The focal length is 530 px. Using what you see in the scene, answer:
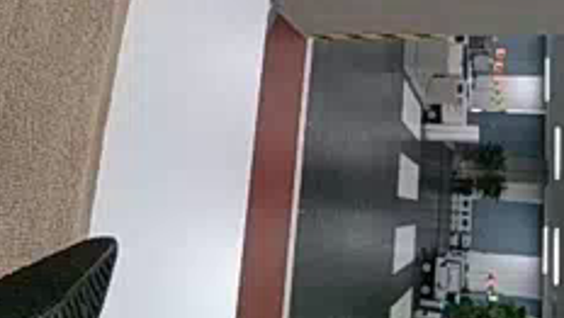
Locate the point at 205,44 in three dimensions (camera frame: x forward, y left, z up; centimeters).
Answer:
(42.8, 6.2, 9.3)

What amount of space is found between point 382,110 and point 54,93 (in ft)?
17.436

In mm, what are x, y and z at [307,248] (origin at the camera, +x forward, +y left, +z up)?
(3420, -170, -565)

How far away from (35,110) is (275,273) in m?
2.762

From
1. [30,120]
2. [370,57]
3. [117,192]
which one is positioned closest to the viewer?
[30,120]

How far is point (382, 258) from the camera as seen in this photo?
5787 millimetres

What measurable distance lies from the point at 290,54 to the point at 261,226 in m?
0.965

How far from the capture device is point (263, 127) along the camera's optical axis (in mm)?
2687

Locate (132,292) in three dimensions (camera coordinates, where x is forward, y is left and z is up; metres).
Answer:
(0.366, 0.098, -0.087)

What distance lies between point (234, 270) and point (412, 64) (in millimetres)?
6684

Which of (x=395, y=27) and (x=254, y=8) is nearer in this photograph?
(x=254, y=8)

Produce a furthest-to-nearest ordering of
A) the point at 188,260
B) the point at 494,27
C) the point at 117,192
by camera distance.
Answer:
1. the point at 494,27
2. the point at 188,260
3. the point at 117,192

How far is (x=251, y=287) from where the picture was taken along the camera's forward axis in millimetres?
2676

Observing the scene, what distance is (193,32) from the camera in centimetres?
40.8

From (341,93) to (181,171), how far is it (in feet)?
11.820

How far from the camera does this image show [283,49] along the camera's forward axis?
9.308ft

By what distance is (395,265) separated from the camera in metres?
6.598

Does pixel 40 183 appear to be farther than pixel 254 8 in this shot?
No

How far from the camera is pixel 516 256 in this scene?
44.044 feet

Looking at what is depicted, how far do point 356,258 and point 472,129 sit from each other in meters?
5.068

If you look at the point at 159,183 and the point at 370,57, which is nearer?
the point at 159,183

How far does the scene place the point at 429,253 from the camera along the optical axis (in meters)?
10.003

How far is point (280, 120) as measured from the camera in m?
2.886
